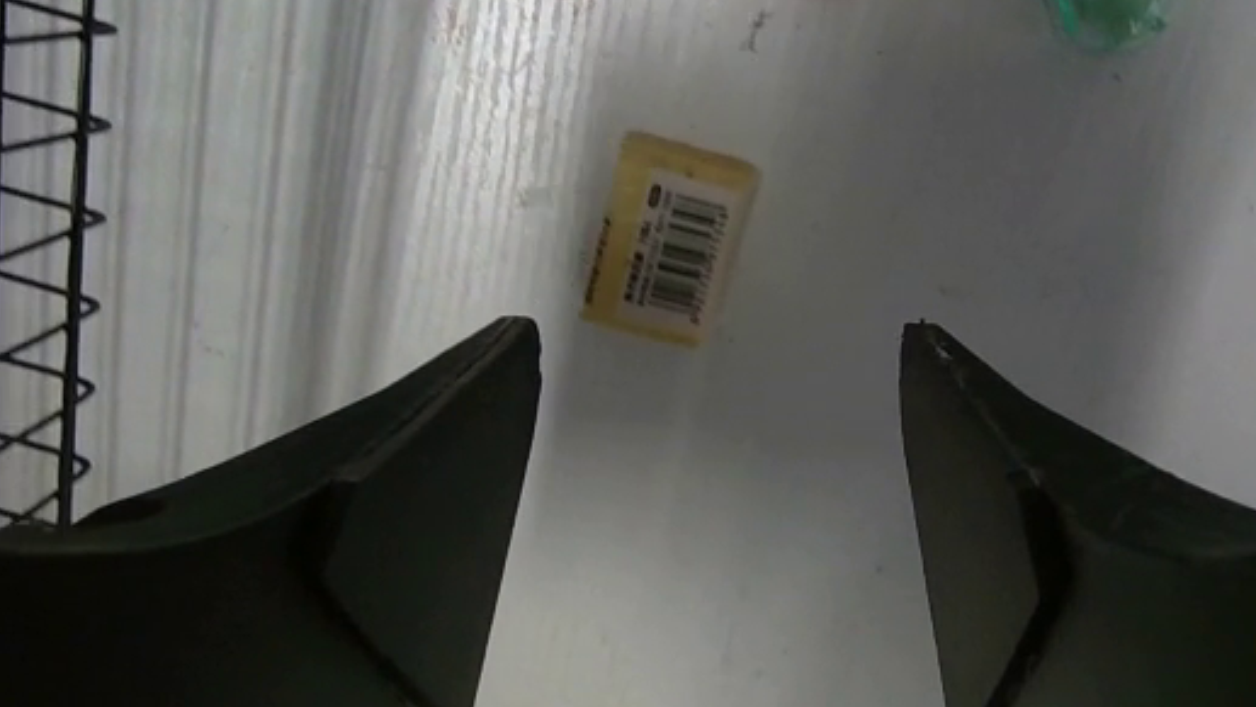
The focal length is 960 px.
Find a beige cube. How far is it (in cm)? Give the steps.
Pixel: (671, 236)
Edges: (645, 337), (694, 146)
Size in pixels = sqrt((694 - 645)^2 + (337 - 146)^2) = 197 px
Physical size: about 3.4 cm
Distance = focal length * physical size / size in pixels = 960 * 3.4 / 197 = 16.6 cm
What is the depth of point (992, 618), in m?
0.09
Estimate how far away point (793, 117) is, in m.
0.17
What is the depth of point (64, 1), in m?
0.16
